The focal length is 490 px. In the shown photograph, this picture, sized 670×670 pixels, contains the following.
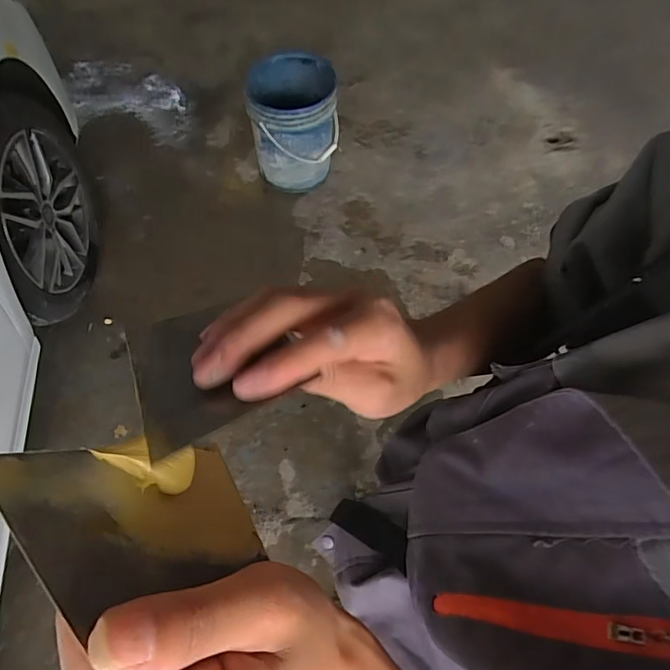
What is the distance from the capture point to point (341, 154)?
1.829m

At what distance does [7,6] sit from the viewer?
1203 mm

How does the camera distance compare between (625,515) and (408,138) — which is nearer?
(625,515)

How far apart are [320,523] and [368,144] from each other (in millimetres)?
1328

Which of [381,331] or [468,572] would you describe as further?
[468,572]

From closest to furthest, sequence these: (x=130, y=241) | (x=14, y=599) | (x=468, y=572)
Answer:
1. (x=468, y=572)
2. (x=14, y=599)
3. (x=130, y=241)

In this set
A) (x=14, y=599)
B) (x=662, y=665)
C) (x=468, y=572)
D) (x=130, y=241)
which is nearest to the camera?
(x=662, y=665)

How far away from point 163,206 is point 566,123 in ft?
4.941

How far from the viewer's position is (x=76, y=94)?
1908 millimetres

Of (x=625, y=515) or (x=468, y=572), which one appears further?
(x=468, y=572)

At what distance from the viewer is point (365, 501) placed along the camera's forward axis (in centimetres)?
50.9

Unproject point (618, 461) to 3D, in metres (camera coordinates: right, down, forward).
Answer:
(0.112, 0.051, 0.204)

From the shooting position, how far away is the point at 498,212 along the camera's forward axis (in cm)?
176.4

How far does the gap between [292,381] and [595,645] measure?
7.52 inches

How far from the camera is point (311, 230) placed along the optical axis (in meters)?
1.742

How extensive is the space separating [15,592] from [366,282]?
129.3 centimetres

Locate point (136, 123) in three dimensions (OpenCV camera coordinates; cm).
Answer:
(-78.1, -82.9, 189.8)

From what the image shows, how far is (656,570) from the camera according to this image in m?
0.207

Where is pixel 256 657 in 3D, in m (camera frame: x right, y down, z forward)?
(-0.026, 0.104, 0.153)

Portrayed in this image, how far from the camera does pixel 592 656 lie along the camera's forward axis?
23.0cm

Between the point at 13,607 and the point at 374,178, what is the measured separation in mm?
1668

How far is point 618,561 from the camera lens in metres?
0.222

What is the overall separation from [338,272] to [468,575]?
4.660 ft
